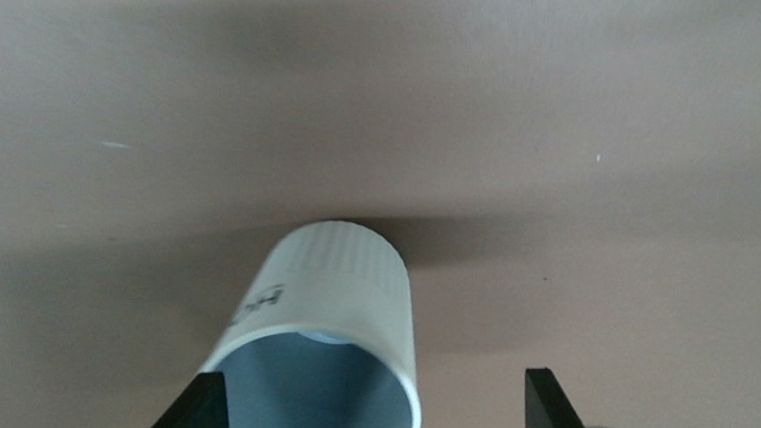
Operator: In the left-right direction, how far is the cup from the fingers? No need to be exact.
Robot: Left: 1cm.
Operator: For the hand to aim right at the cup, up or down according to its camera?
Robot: Down.
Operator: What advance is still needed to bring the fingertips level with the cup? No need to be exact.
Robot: 4cm.
